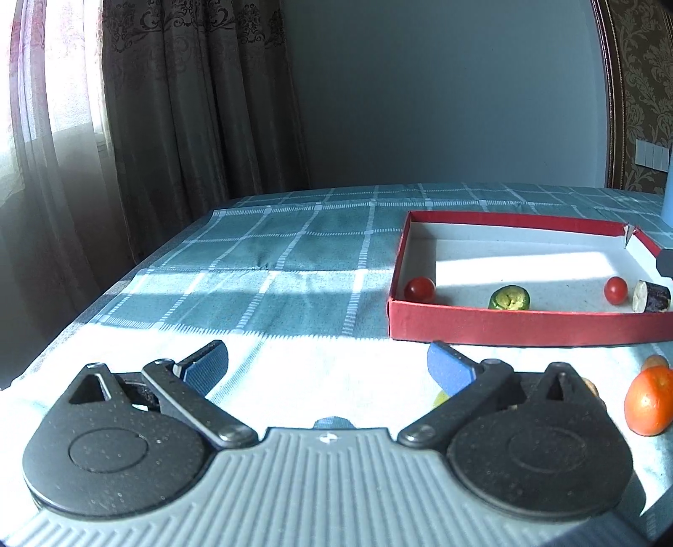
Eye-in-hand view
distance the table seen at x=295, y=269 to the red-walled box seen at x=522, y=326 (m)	0.233
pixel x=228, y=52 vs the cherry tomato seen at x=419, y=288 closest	cherry tomato seen at x=419, y=288
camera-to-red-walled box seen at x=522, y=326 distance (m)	0.179
